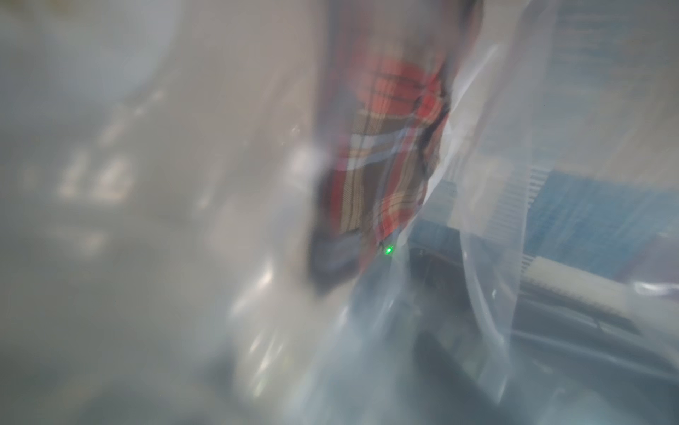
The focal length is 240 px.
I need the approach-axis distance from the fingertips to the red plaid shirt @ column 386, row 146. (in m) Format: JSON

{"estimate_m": 0.092}

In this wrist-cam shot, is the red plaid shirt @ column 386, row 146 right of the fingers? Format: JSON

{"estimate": true}

